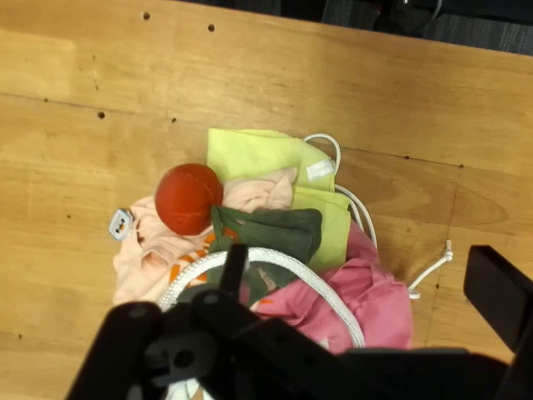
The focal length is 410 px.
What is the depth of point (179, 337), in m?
0.110
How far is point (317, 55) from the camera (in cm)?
49.8
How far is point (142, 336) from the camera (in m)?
0.098
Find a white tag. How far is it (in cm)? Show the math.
Position in the image: (121, 223)
Endpoints: (116, 239), (125, 210)
Size in pixels = √((125 - 116)² + (239 - 210)²) = 30 px
Real size ≈ 3.7 cm
Distance = focal length × real size / size in pixels = 410 × 3.7 / 30 = 50.6 cm
